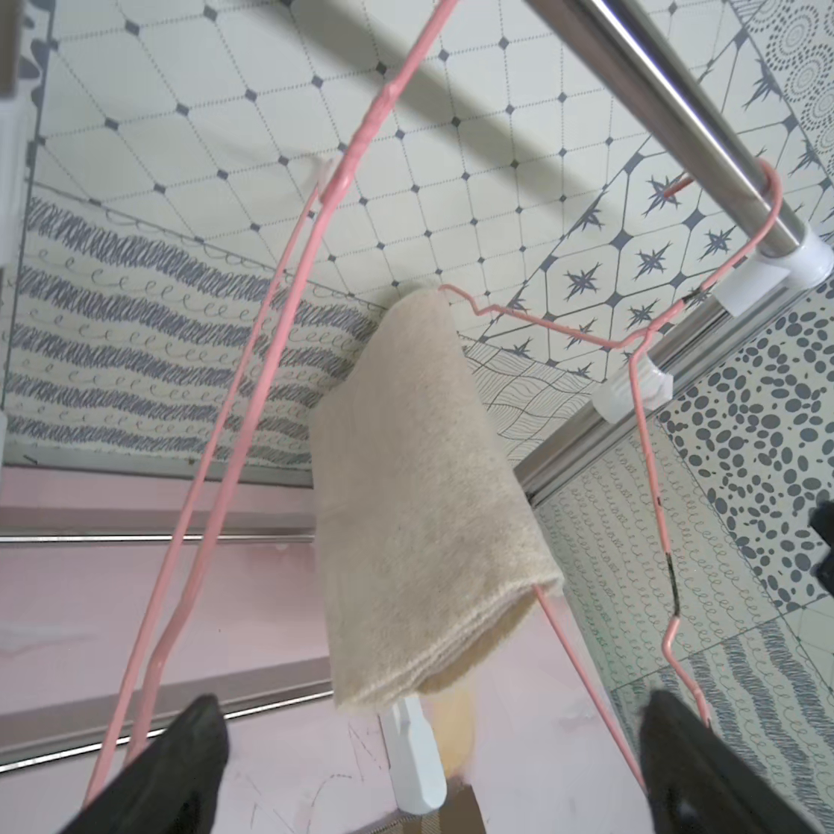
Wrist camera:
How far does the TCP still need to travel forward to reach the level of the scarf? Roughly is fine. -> The scarf: 250 millimetres.
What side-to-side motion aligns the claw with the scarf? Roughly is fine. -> My estimate is 13 millimetres left.
